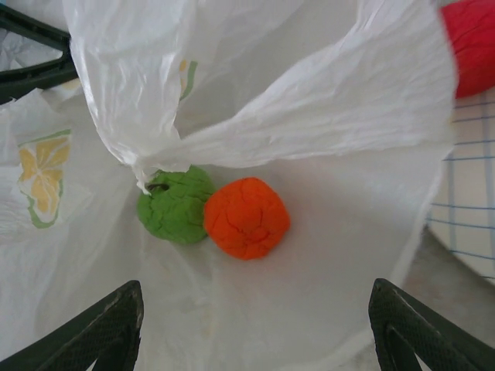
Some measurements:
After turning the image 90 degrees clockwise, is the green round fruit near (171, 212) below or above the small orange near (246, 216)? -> above
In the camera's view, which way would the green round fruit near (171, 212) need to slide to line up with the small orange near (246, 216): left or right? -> right
